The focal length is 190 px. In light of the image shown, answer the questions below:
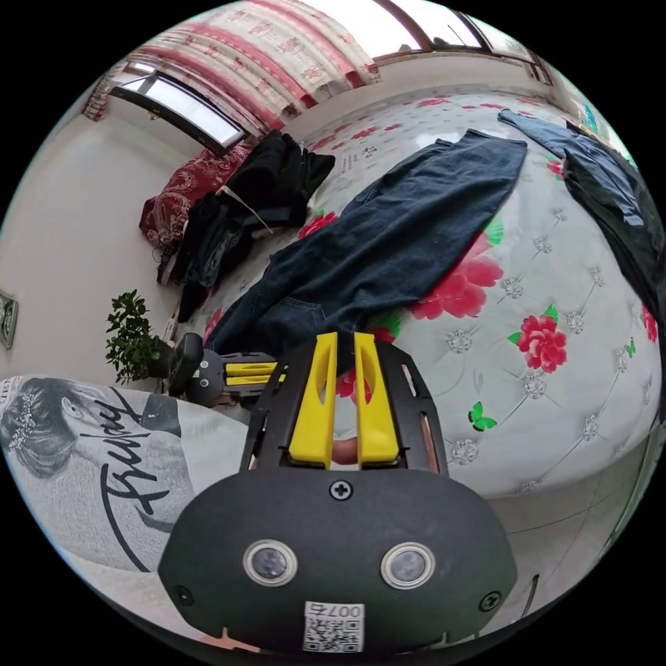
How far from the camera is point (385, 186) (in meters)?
0.38

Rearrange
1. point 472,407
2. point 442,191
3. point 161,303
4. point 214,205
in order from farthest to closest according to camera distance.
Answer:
point 161,303 → point 214,205 → point 442,191 → point 472,407

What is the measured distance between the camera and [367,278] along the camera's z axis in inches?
12.31

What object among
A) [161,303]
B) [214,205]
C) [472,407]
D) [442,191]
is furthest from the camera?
[161,303]

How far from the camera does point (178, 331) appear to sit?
97.0 cm

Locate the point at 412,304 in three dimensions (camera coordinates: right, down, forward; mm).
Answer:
(116, -50, 274)

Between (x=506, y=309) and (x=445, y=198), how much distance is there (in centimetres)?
22.9

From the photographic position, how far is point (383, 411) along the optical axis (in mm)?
72

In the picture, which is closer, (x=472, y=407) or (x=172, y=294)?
(x=472, y=407)

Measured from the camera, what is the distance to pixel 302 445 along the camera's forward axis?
0.06 metres

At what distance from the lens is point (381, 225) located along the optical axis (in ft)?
1.10

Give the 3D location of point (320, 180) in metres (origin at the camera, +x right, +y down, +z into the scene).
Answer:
(-0.045, -0.526, 0.519)

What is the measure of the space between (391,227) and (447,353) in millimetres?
238

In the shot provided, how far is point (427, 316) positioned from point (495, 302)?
0.327 feet

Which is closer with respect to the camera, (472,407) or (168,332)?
(472,407)

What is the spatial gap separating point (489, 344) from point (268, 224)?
2.154 ft

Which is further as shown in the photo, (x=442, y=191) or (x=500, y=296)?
(x=442, y=191)

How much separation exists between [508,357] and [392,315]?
175 mm

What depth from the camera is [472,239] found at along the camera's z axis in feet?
0.79

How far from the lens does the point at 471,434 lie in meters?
0.18

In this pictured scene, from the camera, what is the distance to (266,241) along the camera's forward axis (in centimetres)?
62.8

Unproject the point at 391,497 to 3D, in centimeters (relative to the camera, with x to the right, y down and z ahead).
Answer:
(1.6, 4.3, 4.1)

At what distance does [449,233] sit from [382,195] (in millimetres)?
206
